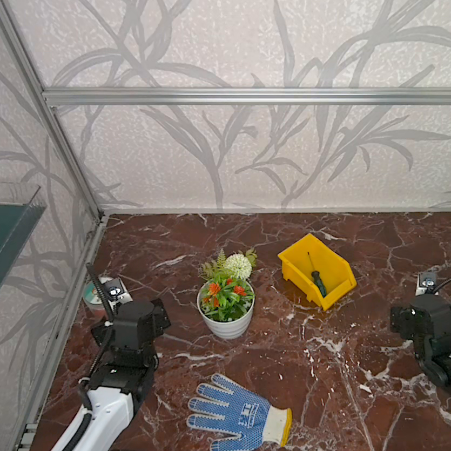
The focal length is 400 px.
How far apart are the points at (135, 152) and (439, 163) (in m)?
0.872
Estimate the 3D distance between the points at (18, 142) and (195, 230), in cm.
49.5
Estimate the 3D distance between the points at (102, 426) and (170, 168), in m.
0.790
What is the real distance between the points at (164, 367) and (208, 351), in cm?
10.6
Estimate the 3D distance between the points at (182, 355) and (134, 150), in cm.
57.3
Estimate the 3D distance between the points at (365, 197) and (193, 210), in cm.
54.6
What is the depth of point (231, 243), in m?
1.162
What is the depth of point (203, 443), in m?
0.818
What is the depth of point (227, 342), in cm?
96.0
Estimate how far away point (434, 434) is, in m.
0.832
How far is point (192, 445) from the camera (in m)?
0.814
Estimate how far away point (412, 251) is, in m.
1.146
